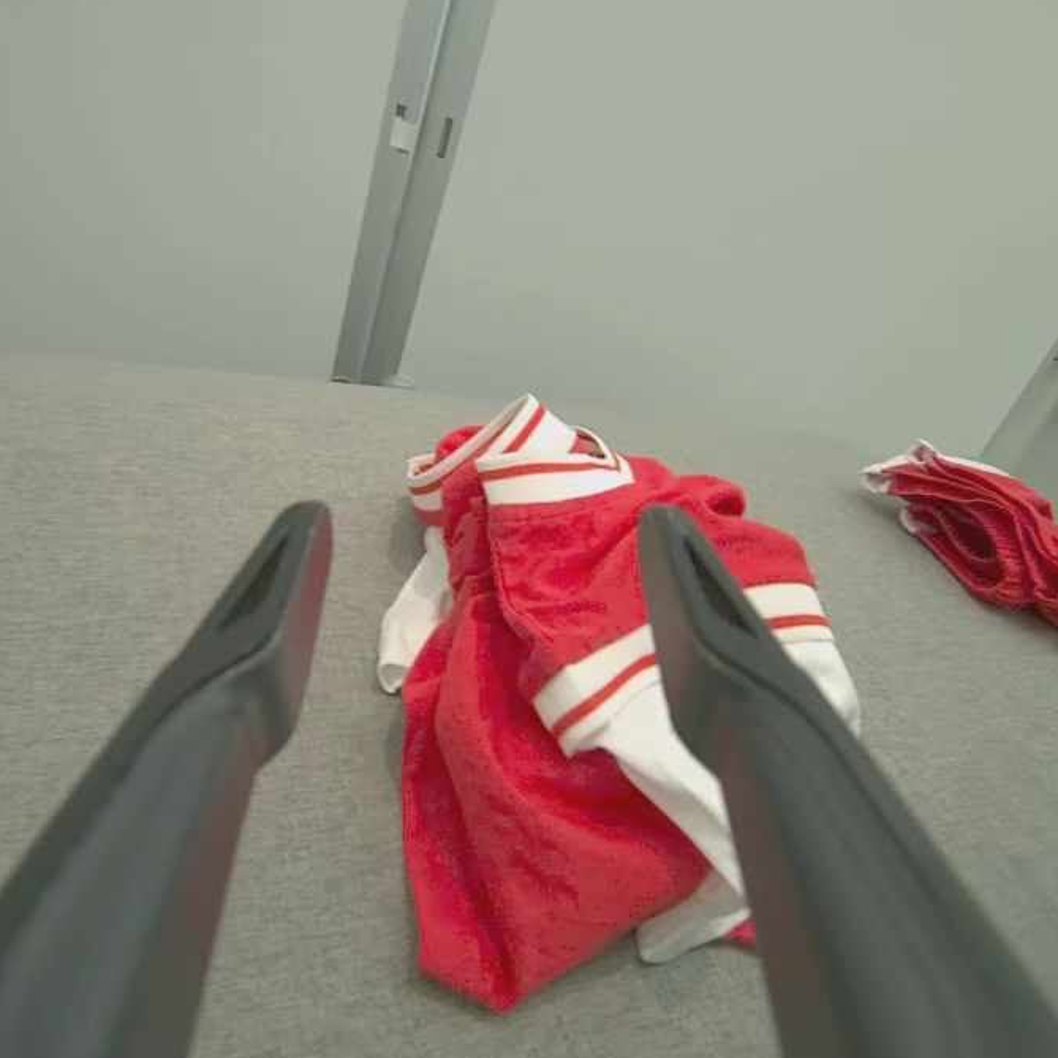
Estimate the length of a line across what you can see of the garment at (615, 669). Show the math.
True span ≈ 15.9 cm
Edges: (581, 431), (657, 960)
Apparent span = √((657 - 581)² + (960 - 431)²) = 534 px
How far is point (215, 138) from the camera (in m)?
0.640
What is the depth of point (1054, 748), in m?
0.348
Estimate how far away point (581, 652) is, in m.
0.206
